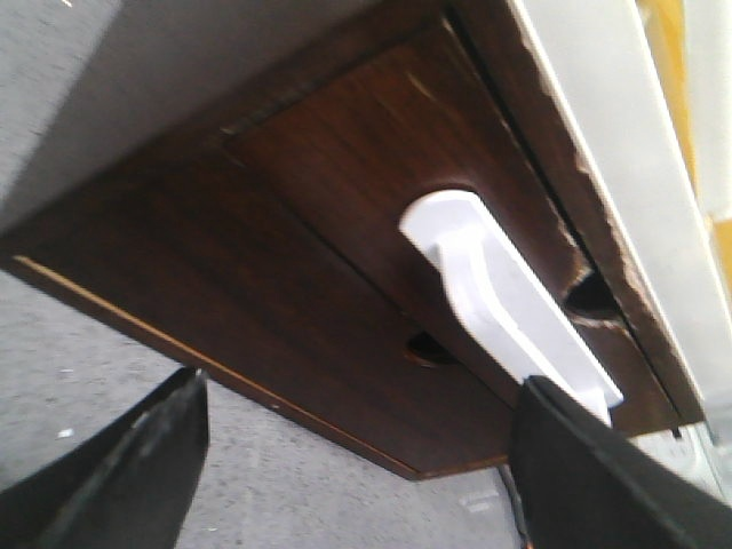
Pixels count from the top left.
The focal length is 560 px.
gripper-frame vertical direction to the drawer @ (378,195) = Up
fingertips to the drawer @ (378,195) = 3.8 inches
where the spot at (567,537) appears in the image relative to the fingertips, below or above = Below
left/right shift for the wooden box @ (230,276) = Left by 2.1 inches
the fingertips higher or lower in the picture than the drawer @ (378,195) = Lower
